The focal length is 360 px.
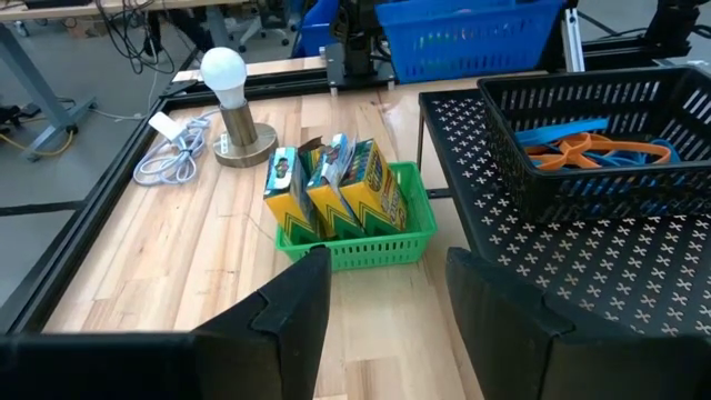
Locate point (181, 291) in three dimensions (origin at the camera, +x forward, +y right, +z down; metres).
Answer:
(0.378, -0.187, 0.093)

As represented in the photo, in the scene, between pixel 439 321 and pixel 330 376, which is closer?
pixel 330 376

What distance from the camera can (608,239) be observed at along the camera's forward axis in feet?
0.725

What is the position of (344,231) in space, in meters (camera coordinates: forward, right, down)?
(0.364, -0.014, 0.029)

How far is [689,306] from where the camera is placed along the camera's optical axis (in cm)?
18.6

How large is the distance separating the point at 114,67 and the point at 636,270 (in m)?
3.923

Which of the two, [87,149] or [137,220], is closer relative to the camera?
[137,220]

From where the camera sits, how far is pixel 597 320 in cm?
6.3

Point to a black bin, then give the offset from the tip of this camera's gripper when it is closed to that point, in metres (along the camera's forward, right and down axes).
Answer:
(601,145), offset (0.182, 0.189, -0.067)

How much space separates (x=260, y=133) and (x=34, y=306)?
1.115ft

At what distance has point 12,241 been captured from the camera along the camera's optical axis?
167.4cm

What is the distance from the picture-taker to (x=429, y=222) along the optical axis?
0.360 m

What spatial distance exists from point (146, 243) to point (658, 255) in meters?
0.488

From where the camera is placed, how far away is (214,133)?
23.58 inches

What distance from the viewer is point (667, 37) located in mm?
683

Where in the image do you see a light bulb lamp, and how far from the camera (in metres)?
[232, 106], 0.498 metres

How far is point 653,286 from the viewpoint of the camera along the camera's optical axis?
196mm

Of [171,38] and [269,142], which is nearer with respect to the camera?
[269,142]

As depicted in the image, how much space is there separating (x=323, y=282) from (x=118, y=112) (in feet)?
9.846
